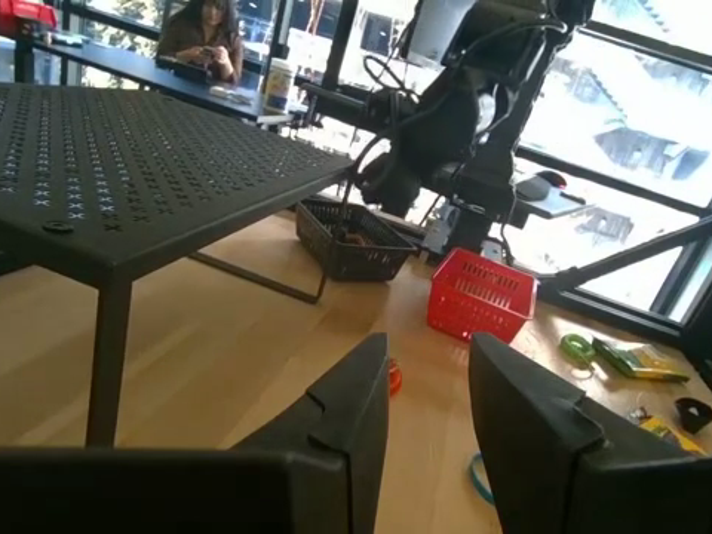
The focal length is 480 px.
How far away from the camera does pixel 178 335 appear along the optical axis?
40.5cm

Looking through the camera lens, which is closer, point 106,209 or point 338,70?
point 106,209

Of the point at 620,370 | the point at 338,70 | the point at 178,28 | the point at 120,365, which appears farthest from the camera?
the point at 178,28

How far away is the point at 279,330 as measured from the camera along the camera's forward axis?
1.480ft

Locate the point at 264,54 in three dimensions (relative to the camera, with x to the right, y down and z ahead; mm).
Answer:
(-450, -1055, 2414)

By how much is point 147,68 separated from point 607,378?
246.4 cm

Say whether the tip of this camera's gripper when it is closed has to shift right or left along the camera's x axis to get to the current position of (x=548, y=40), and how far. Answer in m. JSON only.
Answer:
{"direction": "right", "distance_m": 0.179}

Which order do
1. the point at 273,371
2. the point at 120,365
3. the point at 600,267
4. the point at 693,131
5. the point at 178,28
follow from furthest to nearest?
the point at 178,28, the point at 693,131, the point at 600,267, the point at 273,371, the point at 120,365

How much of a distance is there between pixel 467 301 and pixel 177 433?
312 mm

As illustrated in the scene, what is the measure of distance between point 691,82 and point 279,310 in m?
2.482

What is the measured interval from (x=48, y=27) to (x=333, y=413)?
2.932 metres

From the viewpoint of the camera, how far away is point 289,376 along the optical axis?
0.392 meters

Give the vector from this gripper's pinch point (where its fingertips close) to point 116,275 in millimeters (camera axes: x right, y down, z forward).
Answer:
(-99, -17, 62)

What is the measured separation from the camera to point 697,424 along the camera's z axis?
485 mm

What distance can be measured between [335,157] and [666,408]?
0.453 m

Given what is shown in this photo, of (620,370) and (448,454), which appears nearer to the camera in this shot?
(448,454)

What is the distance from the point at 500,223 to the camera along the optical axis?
0.686m

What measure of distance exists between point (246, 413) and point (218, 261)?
0.783ft

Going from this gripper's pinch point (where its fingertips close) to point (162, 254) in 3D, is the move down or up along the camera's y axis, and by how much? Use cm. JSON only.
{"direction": "up", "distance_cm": 2.5}

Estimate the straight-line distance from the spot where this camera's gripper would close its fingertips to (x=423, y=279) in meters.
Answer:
0.558

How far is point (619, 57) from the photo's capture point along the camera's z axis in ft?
7.082

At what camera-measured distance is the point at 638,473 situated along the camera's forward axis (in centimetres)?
4.5

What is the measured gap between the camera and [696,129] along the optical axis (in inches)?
85.69

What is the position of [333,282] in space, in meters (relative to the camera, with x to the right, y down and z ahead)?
(-0.027, 0.019, 0.577)

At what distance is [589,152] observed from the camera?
231.1cm

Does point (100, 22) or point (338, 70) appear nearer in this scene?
point (338, 70)

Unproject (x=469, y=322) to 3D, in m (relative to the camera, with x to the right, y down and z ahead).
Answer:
(0.123, 0.060, 0.513)
